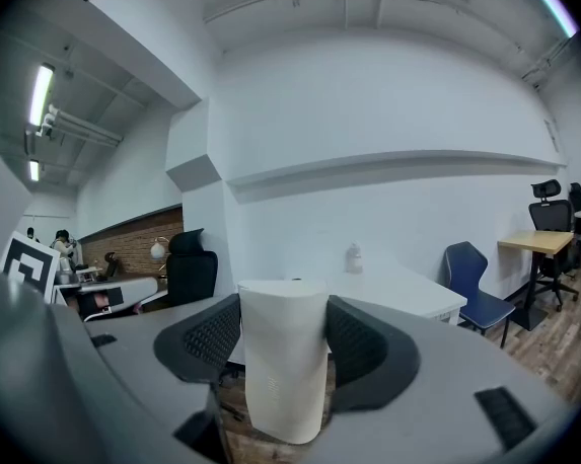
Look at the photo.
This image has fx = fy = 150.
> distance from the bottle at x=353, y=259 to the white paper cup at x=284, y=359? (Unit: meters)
roughly 0.942 m
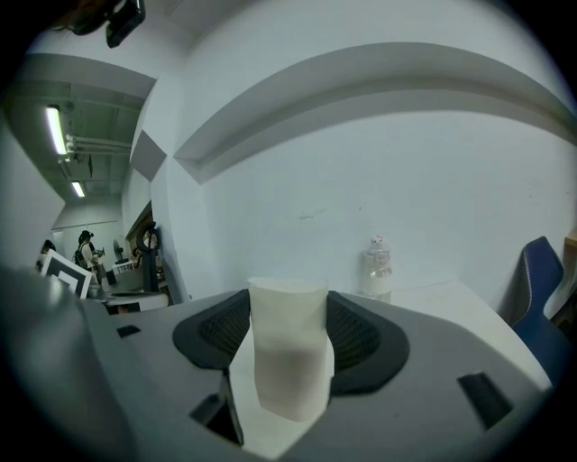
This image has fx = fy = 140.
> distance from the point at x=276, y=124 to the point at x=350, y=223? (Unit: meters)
roughly 0.437 m
